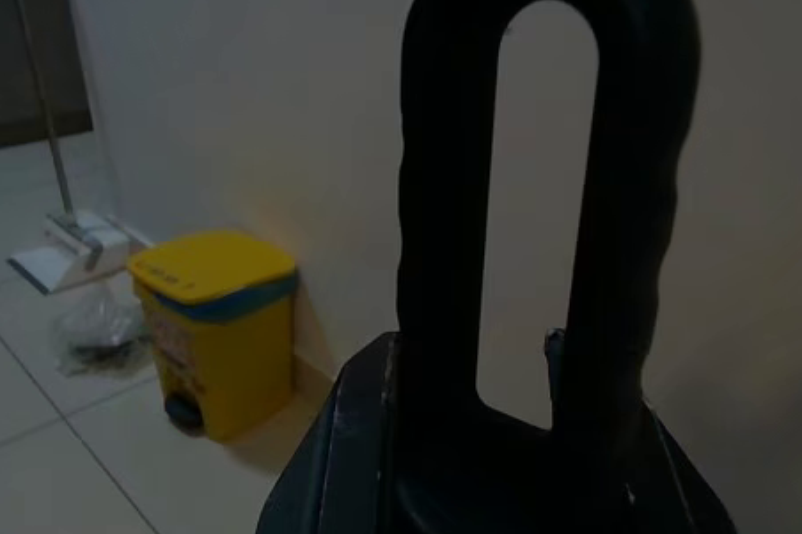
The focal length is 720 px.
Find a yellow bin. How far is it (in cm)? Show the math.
Location: (215, 291)
Opposite edges: (155, 351), (292, 315)
Span in the image = √((292 - 155)² + (351 - 315)²) = 142 px
True span ≈ 20.3 cm
Distance = focal length × true span / span in the image = 720 × 20.3 / 142 = 102.9 cm
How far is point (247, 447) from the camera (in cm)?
103.6
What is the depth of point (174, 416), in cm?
105.6
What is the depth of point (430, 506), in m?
0.073
